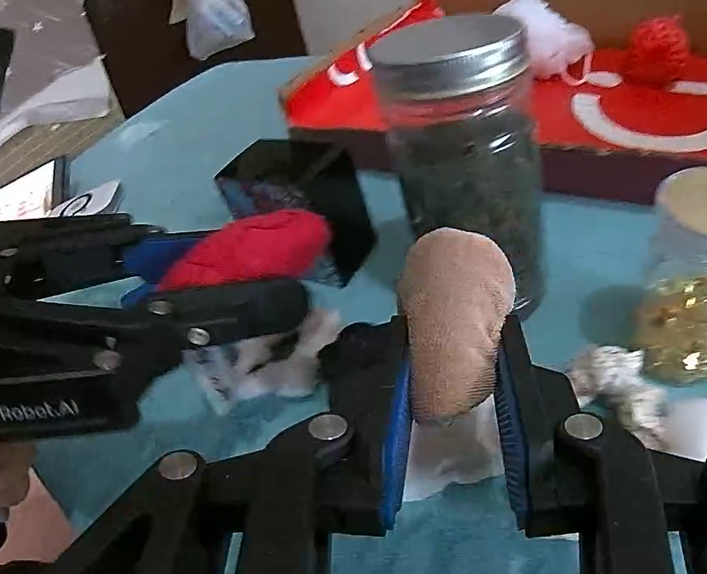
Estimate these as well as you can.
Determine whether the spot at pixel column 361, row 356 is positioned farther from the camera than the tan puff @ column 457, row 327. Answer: Yes.
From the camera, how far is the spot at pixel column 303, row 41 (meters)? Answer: Approx. 1.750m.
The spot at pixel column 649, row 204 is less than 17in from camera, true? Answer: Yes.
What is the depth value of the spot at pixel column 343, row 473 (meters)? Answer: Approx. 0.078m.
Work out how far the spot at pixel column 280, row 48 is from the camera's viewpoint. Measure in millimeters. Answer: Approx. 1677mm.
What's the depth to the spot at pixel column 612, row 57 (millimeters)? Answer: Approx. 380mm.
